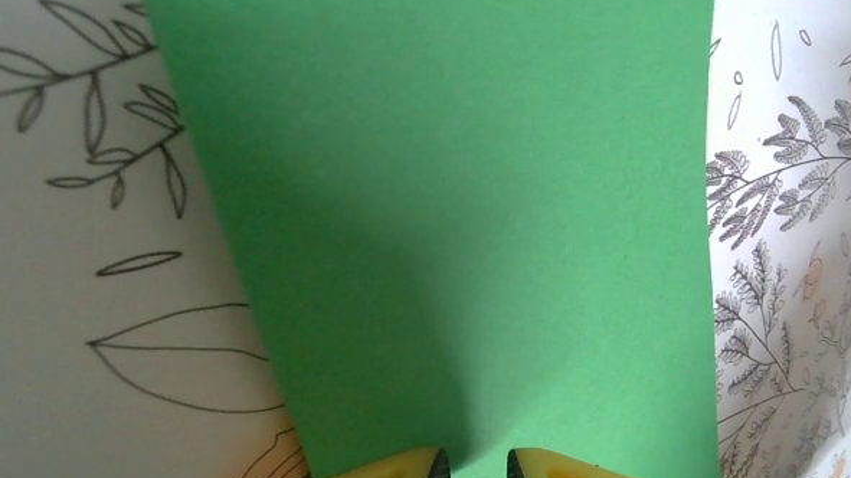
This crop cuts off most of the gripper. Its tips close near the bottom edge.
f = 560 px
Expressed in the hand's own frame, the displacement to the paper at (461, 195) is 0.2 centimetres to the left, 4.6 centimetres up and 0.9 centimetres forward.
